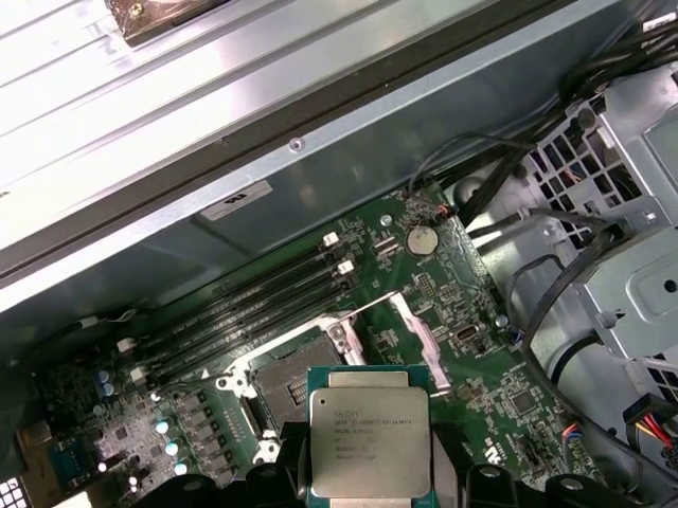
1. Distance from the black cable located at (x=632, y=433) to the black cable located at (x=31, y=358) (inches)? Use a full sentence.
The distance of the black cable located at (x=31, y=358) from the black cable located at (x=632, y=433) is about 13.9 inches.
